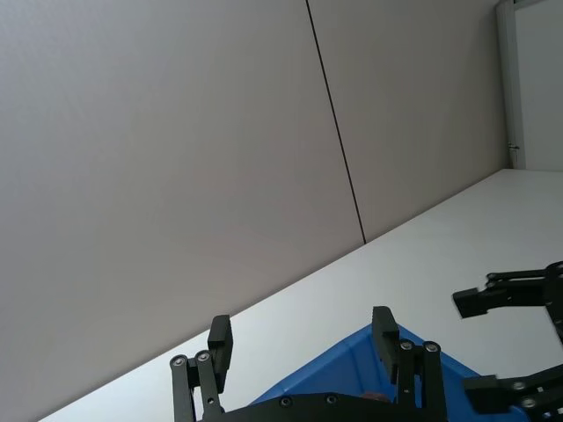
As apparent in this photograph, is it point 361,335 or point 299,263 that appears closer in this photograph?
point 361,335

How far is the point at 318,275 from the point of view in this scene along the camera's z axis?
59.9 cm

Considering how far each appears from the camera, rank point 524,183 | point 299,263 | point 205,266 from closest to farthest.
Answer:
point 205,266 → point 299,263 → point 524,183

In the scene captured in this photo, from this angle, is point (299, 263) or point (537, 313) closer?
point (537, 313)

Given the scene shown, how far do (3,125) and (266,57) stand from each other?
351mm

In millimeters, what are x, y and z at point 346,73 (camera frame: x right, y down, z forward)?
(108, -226, 591)

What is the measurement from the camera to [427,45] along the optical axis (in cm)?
65.9

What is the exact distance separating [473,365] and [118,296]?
44.0 cm

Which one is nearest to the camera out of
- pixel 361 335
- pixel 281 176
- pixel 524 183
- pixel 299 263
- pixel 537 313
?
pixel 361 335

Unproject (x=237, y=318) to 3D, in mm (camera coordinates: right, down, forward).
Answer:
(-70, 177, 541)

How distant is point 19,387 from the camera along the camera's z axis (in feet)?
1.420

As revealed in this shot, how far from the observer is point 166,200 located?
0.490 meters

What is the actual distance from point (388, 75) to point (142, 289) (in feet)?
1.796

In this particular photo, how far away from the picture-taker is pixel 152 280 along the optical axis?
49.4 cm

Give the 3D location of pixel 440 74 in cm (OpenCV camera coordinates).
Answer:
(31.3, -26.1, 68.4)

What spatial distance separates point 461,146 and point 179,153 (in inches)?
23.30

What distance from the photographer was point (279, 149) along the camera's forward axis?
557mm

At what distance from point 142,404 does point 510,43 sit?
905 millimetres

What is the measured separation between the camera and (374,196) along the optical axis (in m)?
0.659

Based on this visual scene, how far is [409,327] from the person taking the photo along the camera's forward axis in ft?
1.390

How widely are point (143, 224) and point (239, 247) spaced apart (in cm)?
14.8

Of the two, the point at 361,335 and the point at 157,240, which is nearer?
the point at 361,335

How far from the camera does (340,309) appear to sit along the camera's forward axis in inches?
19.50
